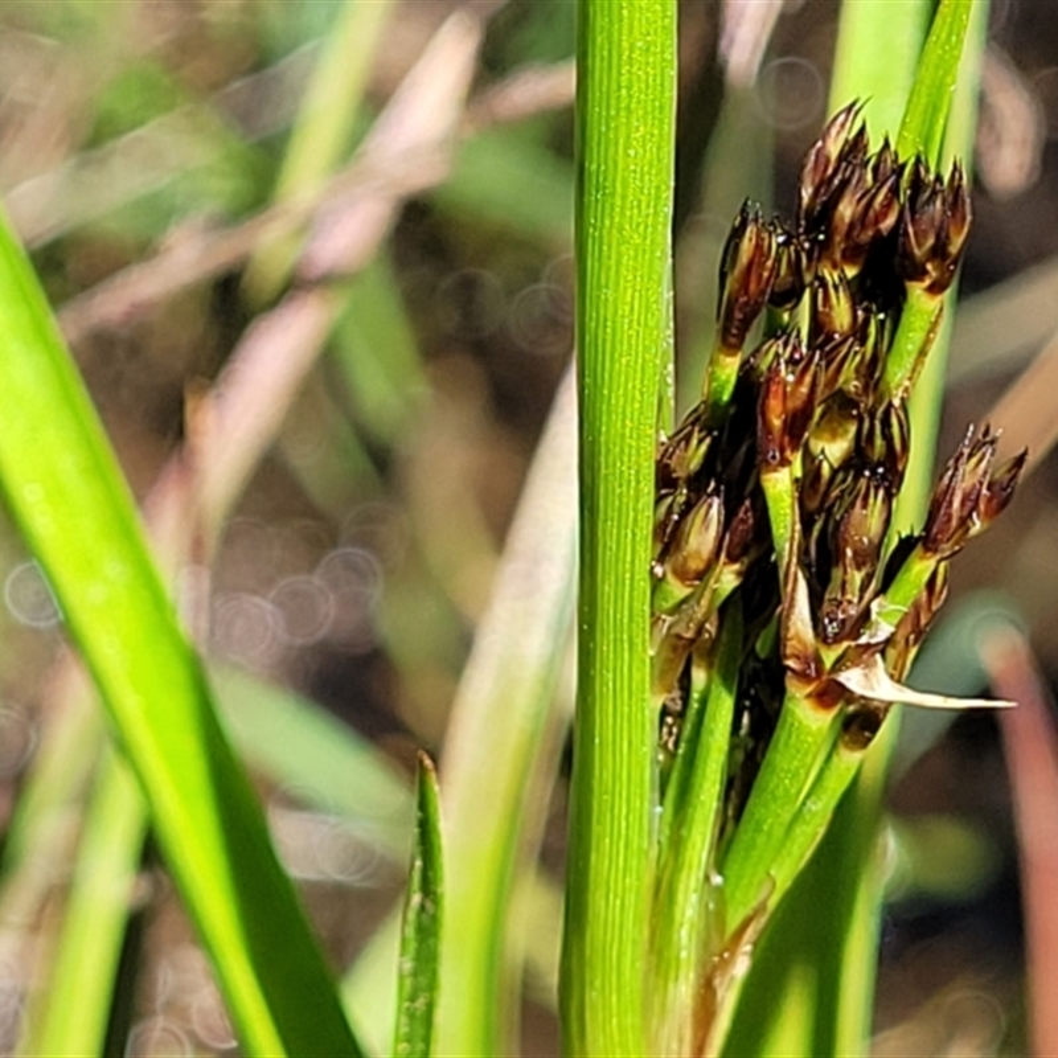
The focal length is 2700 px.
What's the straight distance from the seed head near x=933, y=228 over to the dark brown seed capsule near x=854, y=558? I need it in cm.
1.0 cm.
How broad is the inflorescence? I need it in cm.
1.0 cm.
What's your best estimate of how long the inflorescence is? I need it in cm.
2.0 cm.
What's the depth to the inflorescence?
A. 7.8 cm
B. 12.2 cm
A
